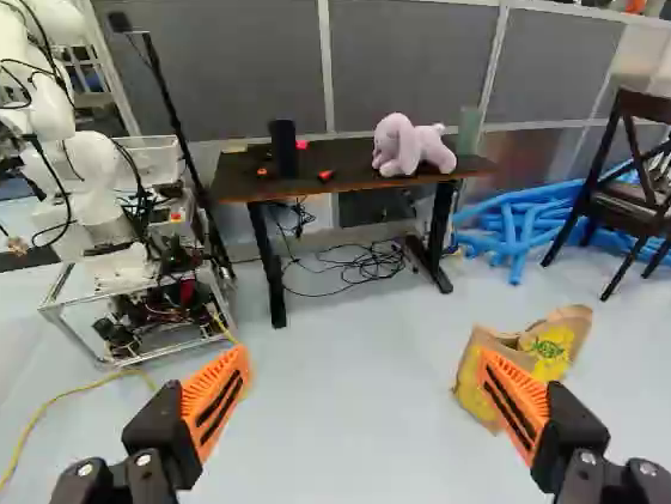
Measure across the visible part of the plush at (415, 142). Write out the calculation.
Physical size ≈ 24.7 cm
Edge pixels: (374, 146), (441, 141)
Apparent size = √((441 − 374)² + (146 − 141)²) = 67 px
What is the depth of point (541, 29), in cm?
139.6
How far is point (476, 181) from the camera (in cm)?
187.2
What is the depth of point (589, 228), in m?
1.841
